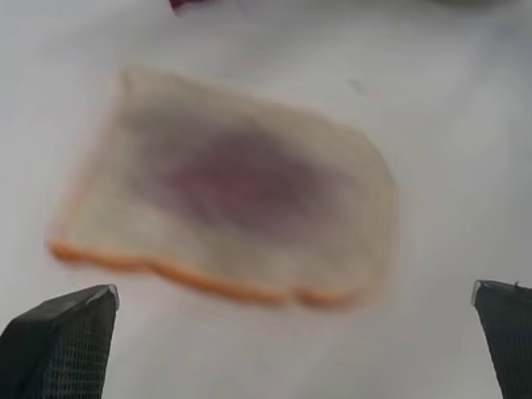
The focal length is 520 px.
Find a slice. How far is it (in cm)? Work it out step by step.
Pixel: (244, 198)
Edge pixels: (90, 160), (392, 229)
Size in pixels = √((392 - 90)² + (229 - 160)²) = 310 px
Real size ≈ 12.8 cm
Distance = focal length · real size / size in pixels = 520 · 12.8 / 310 = 21.5 cm
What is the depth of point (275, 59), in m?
0.276
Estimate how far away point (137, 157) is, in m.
0.218
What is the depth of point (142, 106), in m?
0.233
